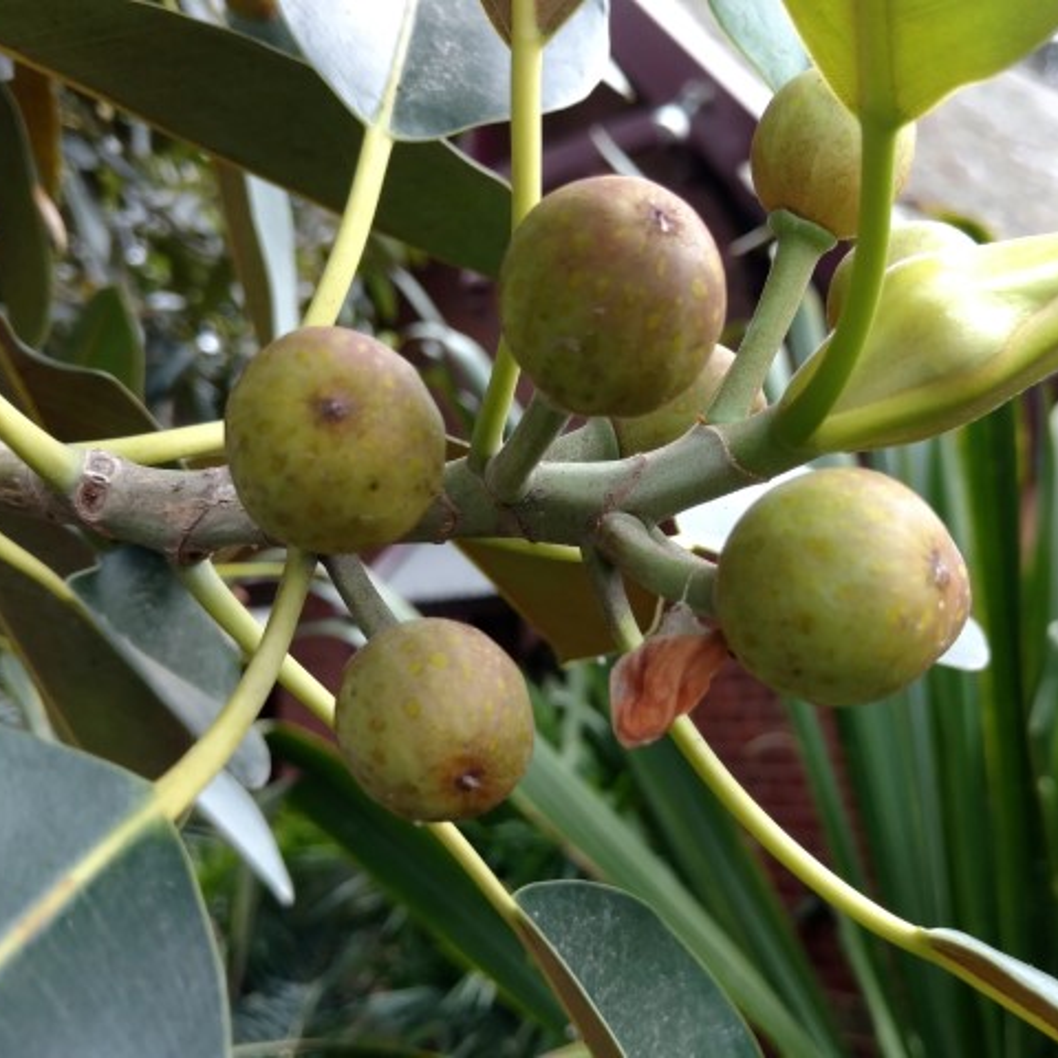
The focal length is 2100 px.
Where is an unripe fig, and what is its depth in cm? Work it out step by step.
Pixel: (840, 587)
Opposite edges: (717, 596), (966, 578)
Apparent size = sqrt((966 - 717)**2 + (596 - 578)**2) = 250 px
Physical size ~ 2.1 cm
Depth = focal length * physical size / apparent size = 2100 * 2.1 / 250 = 17.6 cm
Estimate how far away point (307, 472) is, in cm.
18.2
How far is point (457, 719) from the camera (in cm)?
19.2
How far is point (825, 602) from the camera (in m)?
0.175
